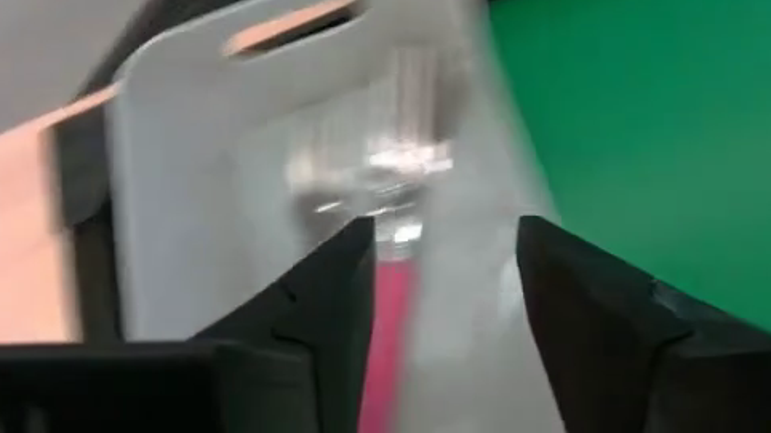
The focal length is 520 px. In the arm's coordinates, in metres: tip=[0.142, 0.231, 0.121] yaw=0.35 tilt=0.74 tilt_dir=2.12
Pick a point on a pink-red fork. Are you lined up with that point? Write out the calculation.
Pink-red fork: pixel (395, 313)
Spot straight below the gripper: (475, 298)
Error right in the picture ~ -0.035 m
Error up in the picture ~ -0.006 m
Picture right, in the arm's axes = (cos(yaw), sin(yaw)) = (cos(0.35), sin(0.35)) = (0.939, 0.343)
Picture up, in the arm's axes = (-sin(yaw), cos(yaw)) = (-0.343, 0.939)
Move = error right * picture right + error up * picture up = -0.035 * (0.939, 0.343) + (-0.006) * (-0.343, 0.939) = (-0.031, -0.018) m
New position = tip + move = (0.142, 0.231) + (-0.031, -0.018) = (0.111, 0.213) m
Distance to move = sqrt((-0.031)**2 + (-0.018)**2) = 0.036 m
Lined up (within 0.02 m)? 0.036 >= 0.02, so no
